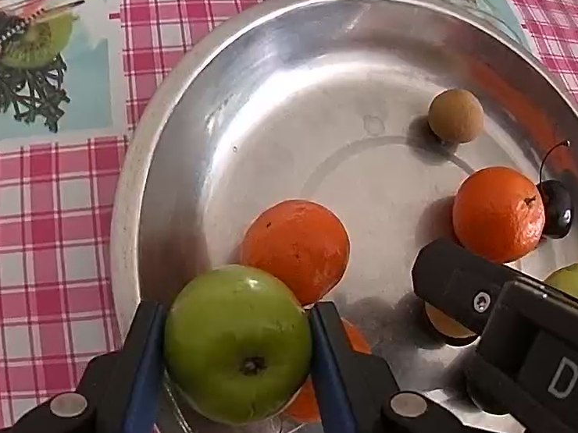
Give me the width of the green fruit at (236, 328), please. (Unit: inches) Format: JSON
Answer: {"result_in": 1.3}
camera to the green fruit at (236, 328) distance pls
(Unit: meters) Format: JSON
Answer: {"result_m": 0.102}
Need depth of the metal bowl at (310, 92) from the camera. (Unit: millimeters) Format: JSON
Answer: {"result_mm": 203}
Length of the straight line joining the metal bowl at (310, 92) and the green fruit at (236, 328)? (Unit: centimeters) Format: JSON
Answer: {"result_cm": 12.9}
